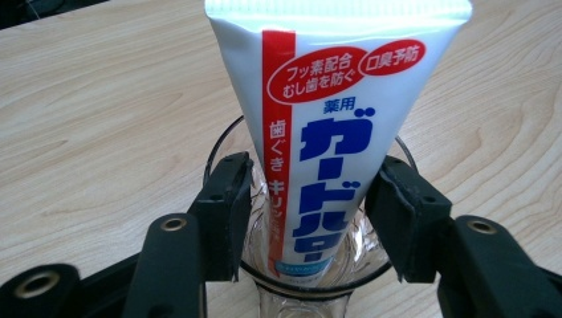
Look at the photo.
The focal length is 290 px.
**Question:** Give me the depth of the surface at x=89, y=157.
**Answer:** Its depth is about 22.3 cm.

**Question:** Camera-to-surface at x=52, y=98 range?
**Answer:** Somewhere near 25.2 cm.

**Question:** the surface at x=332, y=129 further from lens than the surface at x=122, y=86
True or false?
**Answer:** false

**Question:** Tell me the distance between the camera and the surface at x=476, y=29.
**Answer:** Close to 29.9 cm.

